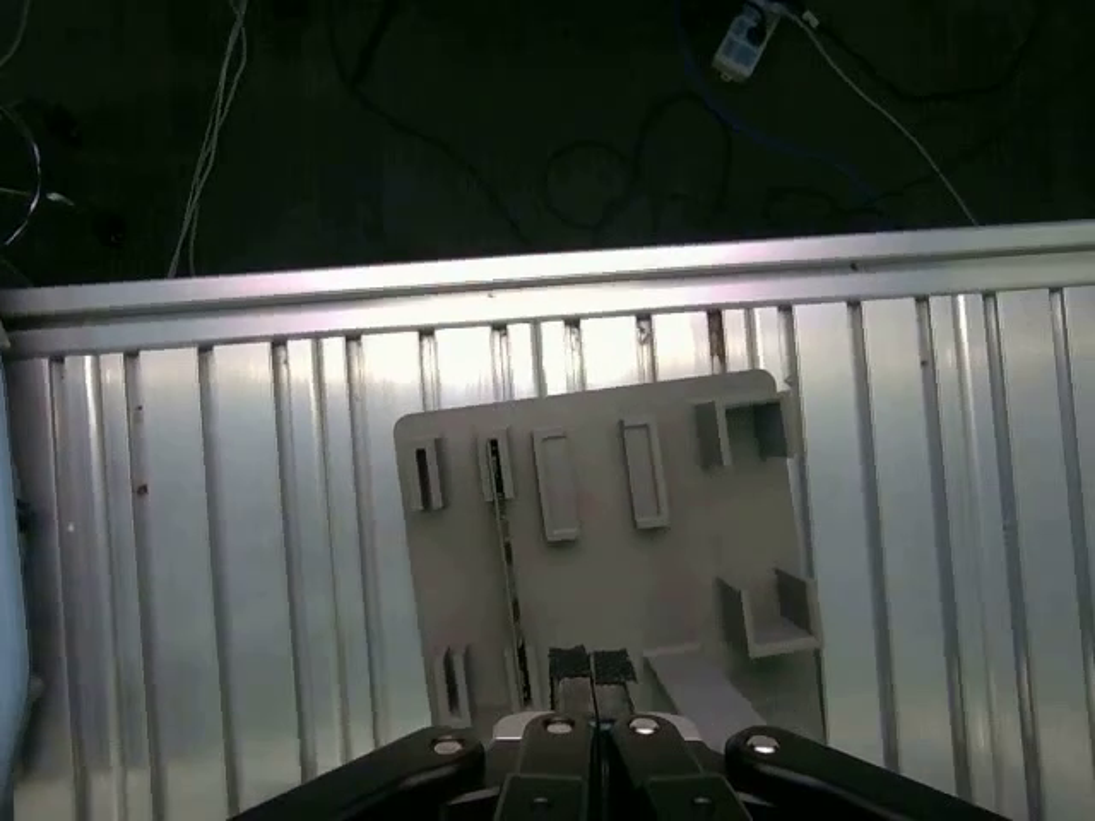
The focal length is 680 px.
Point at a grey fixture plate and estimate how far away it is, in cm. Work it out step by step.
Position in the image: (647, 491)
Edge pixels: (416, 590), (799, 552)
Size in pixels = sqrt((799 - 416)**2 + (590 - 552)**2) = 385 px
Physical size ~ 20.7 cm
Depth = focal length * physical size / size in pixels = 680 * 20.7 / 385 = 36.6 cm
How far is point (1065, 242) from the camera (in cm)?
38.2
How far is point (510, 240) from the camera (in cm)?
121.0
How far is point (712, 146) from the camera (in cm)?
123.3
